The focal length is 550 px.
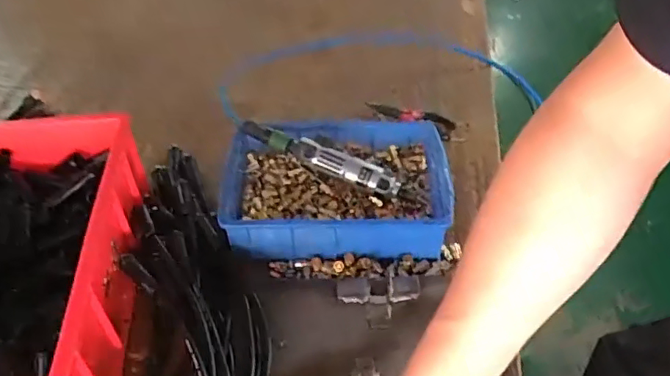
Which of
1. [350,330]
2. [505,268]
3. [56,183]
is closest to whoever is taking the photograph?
[505,268]

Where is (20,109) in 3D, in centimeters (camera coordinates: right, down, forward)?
(-57.3, -14.4, 101.2)

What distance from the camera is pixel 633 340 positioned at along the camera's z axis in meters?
0.587

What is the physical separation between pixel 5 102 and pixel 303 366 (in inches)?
30.21

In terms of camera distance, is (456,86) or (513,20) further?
(513,20)

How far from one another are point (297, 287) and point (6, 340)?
12.55 inches

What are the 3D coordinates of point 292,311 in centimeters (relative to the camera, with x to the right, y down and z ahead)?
(-5.1, 14.8, 66.7)

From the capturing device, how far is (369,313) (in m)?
0.660

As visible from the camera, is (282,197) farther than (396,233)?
Yes

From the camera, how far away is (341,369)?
619 mm

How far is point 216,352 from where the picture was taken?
61.1cm

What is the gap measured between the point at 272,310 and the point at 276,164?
0.736 ft

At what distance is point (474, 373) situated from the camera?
1.258ft

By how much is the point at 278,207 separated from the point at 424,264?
0.216 meters

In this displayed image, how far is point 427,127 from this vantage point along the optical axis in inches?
32.26

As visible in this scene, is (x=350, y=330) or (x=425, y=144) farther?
(x=425, y=144)

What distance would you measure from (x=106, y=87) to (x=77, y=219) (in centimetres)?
66.0

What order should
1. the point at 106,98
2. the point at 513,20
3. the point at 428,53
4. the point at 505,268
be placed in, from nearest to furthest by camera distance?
the point at 505,268, the point at 428,53, the point at 106,98, the point at 513,20

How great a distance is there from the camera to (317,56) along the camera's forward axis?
3.218 feet

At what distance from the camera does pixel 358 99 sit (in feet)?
3.432

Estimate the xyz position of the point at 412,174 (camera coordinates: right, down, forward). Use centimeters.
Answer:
(11.0, -1.9, 78.9)

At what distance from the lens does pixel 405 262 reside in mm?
724

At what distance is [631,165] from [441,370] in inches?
7.35
